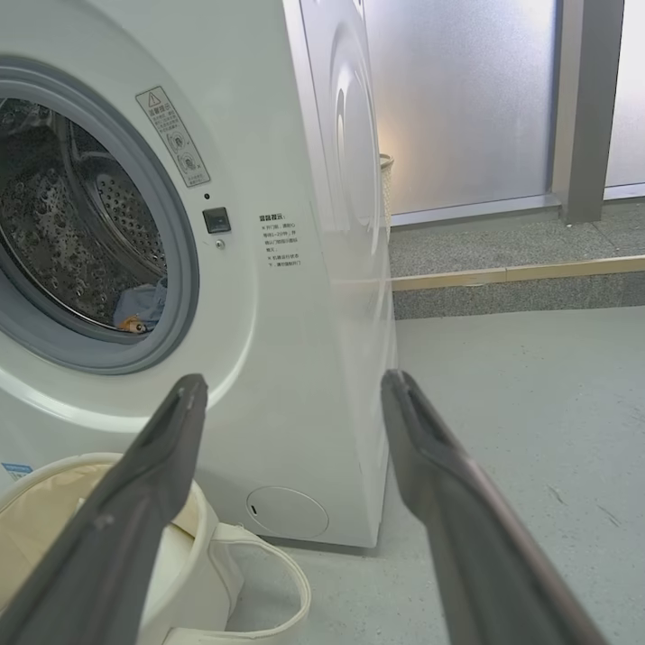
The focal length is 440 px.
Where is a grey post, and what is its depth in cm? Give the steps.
Pixel: (585, 100)
Opposite edges: (555, 110), (612, 113)
Size in pixels = √((612 − 555)² + (113 − 110)²) = 57 px
Real size ≈ 13.0 cm
Depth = focal length × real size / size in pixels = 440 × 13.0 / 57 = 100.4 cm
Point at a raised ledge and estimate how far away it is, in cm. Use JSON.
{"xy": [621, 279], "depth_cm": 98.6}
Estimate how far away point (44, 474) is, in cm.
60.0
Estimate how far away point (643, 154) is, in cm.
113.4
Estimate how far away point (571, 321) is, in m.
1.01
